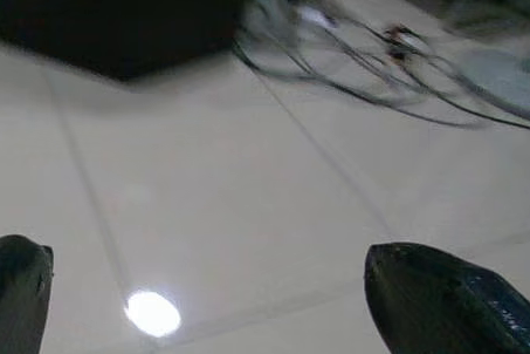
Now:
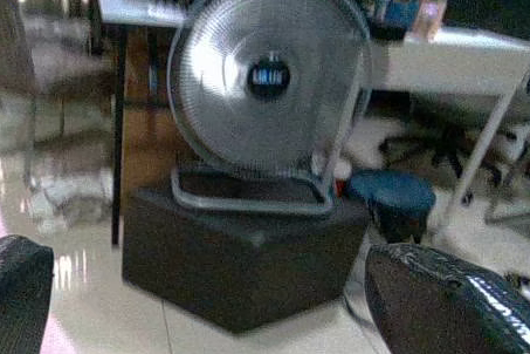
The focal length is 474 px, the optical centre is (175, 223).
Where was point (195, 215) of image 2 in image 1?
out of view
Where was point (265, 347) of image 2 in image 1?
[161, 95]
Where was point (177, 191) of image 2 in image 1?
out of view
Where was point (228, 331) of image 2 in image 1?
[119, 81]
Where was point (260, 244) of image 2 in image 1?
out of view
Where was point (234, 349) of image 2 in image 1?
[129, 99]
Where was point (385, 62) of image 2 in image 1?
out of view
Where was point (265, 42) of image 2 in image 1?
out of view
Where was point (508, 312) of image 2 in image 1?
on the gripper
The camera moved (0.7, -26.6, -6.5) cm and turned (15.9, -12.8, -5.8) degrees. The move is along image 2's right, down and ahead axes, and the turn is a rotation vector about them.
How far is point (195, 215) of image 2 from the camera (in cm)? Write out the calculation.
Match in image 1: out of view, so can't triangulate
Depth ≈ 103.1 cm
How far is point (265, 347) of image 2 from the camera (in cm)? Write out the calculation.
Match in image 1: (161, 95)
Lens distortion: small
Corrected for the turn = (161, 95) rotated by (-15.9, 12.8, 5.8) degrees = (273, 233)
Shift in y = 233 - 347 = -114 px
Pixels from centre = 233 - 223 = 10 px
Depth = (focal length × move down - pixels from centre × move ahead) / shift = (474 × (-26.6) - 10 × (-6.5)) / (-114) = (-12608.4 - (-65)) / (-114) = -12543.4 / (-114) = 110.0 cm
